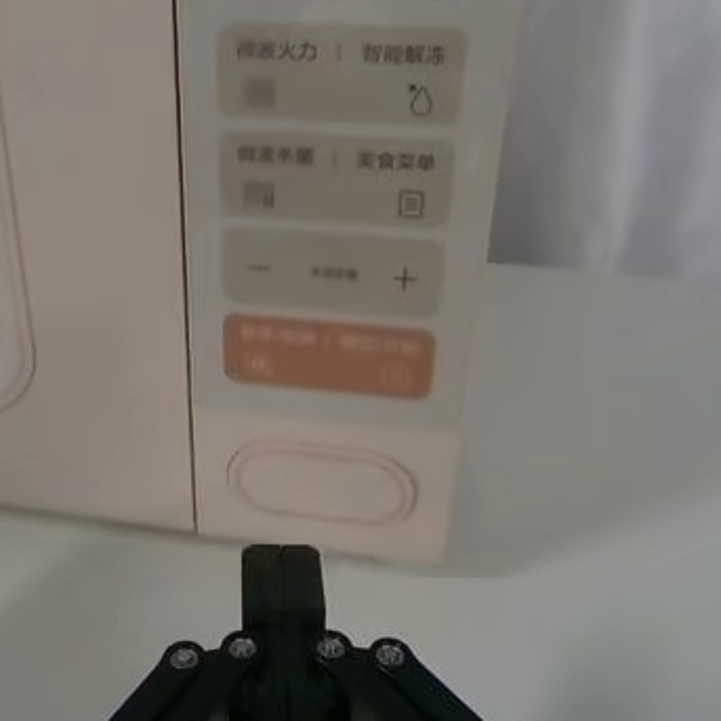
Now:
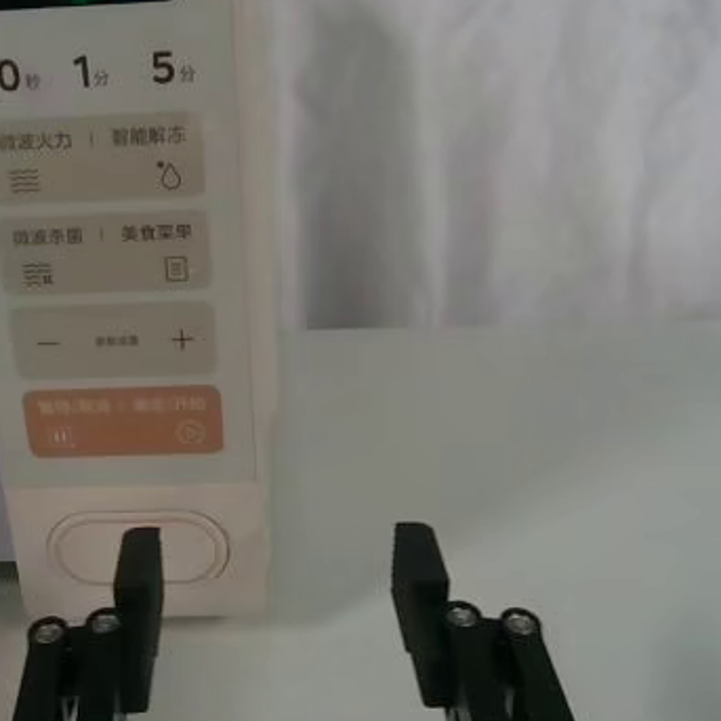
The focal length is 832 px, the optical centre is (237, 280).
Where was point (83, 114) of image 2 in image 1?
[334, 23]
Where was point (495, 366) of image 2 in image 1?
[684, 327]
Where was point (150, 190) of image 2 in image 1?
[396, 114]
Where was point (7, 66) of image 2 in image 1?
out of view
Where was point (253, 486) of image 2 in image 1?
[452, 438]
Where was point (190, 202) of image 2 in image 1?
[438, 132]
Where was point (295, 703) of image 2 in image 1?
[466, 660]
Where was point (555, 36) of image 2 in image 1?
out of view
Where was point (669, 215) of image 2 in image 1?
out of view
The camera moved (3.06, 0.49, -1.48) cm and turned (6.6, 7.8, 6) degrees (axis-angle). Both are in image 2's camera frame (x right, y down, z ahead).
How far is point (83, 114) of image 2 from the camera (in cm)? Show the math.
Match in image 1: (334, 23)
Lens distortion: small
With the camera's turn undone = (334, 23) rotated by (-6.6, -7.8, -6) degrees = (198, 123)
Disparity in x = 198 - 83 = 115 px
Pixels from centre = 198 - 237 = -39 px
Depth = (focal length · move right - pixels from centre · move ahead) / disparity = (832 · 3.06 - (-39) · (-1.48)) / 115 = (2545.92 - 57.72) / 115 = 2488.2 / 115 = 21.6 cm
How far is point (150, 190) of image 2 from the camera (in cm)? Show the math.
Match in image 1: (396, 114)
Lens distortion: small
With the camera's turn undone = (396, 114) rotated by (-6.6, -7.8, -6) degrees = (267, 204)
Disparity in x = 267 - 150 = 117 px
Pixels from centre = 267 - 237 = 30 px
Depth = (focal length · move right - pixels from centre · move ahead) / disparity = (832 · 3.06 - 30 · (-1.48)) / 117 = (2545.92 - (-44.4)) / 117 = 2590.32 / 117 = 22.1 cm
